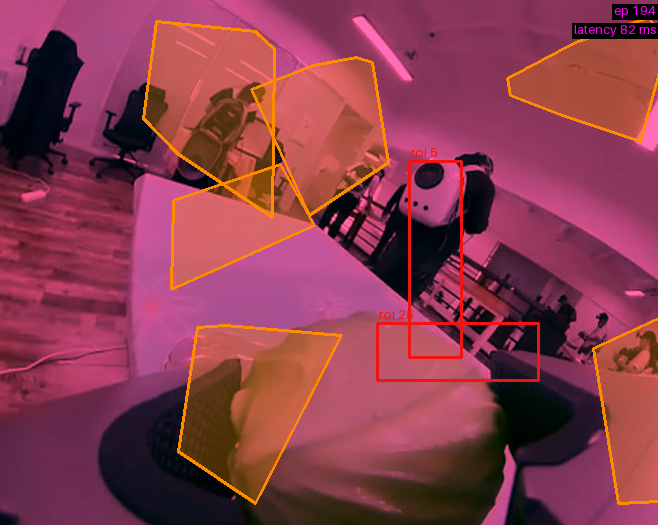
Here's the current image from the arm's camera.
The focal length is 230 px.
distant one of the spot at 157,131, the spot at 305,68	the spot at 305,68
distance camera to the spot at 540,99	210 cm
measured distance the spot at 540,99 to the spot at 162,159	538 cm
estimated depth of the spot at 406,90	386 cm
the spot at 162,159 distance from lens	265 cm
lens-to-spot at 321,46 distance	281 cm
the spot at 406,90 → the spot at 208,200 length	492 cm
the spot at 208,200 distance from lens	76 cm
